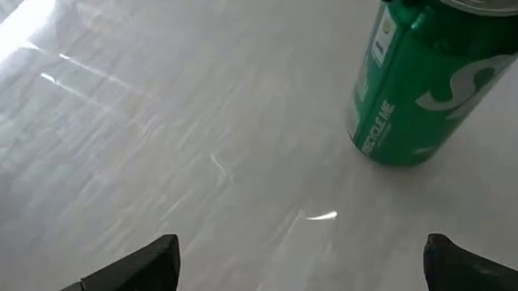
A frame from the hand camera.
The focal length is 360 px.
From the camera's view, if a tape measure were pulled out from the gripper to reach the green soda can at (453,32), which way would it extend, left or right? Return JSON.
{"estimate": "right"}

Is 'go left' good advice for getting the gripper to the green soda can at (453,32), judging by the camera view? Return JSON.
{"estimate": "no"}

